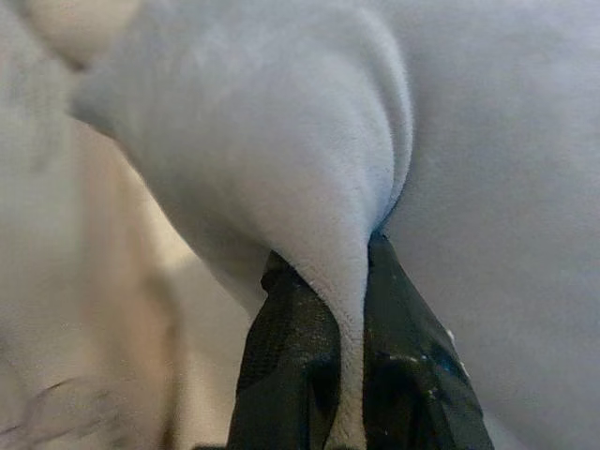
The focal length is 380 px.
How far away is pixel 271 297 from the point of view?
6.7 cm

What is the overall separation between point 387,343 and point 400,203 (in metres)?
0.047

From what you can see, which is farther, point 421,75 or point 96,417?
point 96,417

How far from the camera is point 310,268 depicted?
66mm

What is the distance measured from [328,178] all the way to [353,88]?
0.094ft

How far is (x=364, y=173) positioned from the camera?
7.6 centimetres

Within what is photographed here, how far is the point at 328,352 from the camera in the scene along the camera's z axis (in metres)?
0.060

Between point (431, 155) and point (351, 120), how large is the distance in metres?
0.030

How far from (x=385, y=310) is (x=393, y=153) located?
0.132ft

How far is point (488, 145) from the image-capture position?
9.7 cm

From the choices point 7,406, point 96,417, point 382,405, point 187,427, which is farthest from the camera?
point 187,427

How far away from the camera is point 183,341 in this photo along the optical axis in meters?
0.339

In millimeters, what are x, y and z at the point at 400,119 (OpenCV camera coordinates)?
(23, -26, 91)

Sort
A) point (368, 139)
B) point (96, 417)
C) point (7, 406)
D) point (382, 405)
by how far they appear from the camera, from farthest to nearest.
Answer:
1. point (96, 417)
2. point (7, 406)
3. point (368, 139)
4. point (382, 405)

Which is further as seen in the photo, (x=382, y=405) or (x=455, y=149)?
(x=455, y=149)

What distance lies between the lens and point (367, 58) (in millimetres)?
93

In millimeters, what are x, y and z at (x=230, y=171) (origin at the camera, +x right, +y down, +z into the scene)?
(-16, -12, 81)

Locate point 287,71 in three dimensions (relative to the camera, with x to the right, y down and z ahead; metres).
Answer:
(-0.004, -0.036, 0.087)

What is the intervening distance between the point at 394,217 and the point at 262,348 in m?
0.050

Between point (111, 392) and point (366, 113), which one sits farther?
point (111, 392)

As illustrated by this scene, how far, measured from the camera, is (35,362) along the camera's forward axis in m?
0.211

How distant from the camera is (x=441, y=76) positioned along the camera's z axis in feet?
0.325

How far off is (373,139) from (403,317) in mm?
39
